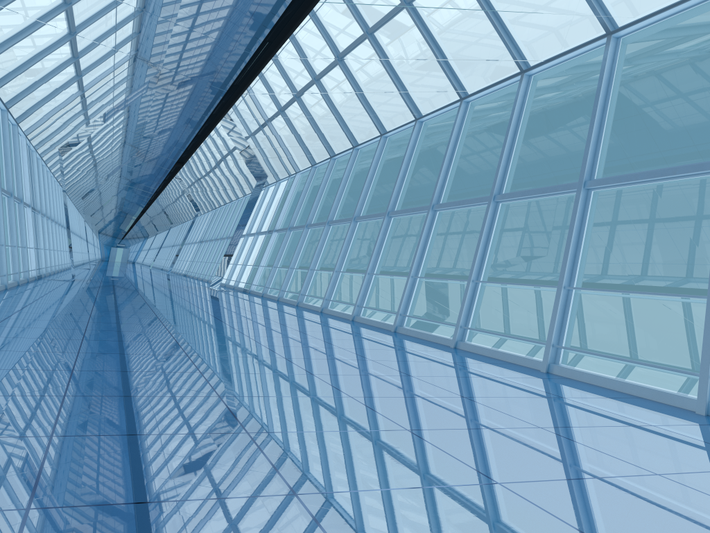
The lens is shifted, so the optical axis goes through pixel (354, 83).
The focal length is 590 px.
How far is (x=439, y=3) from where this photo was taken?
652cm

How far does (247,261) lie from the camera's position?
854 inches

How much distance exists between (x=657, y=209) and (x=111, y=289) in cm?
4508

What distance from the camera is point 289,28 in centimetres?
719

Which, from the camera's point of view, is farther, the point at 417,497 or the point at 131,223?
the point at 131,223

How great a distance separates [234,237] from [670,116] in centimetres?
4276

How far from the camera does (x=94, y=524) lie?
2048mm

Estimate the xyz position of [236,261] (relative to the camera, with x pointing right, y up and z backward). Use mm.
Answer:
(-4361, -6544, -21531)

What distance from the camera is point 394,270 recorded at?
109 ft

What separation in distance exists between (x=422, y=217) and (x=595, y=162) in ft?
96.2

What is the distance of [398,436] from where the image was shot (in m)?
3.48

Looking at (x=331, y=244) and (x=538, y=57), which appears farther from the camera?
(x=331, y=244)

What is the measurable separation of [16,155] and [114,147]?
3126 millimetres

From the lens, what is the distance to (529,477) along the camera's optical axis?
2.92m

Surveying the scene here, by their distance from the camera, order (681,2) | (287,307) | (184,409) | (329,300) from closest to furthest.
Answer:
1. (184,409)
2. (681,2)
3. (329,300)
4. (287,307)

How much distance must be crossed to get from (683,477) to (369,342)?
18.5 ft

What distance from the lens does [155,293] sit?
1627 centimetres

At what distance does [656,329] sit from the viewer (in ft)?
148

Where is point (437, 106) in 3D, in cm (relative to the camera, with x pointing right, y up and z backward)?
(176, -49, -1250)

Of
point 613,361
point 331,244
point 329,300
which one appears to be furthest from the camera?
point 613,361

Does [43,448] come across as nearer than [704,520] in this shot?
No

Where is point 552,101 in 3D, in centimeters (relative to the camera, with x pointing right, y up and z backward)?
(1625, -150, -4819)

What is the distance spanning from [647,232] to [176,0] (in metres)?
49.6
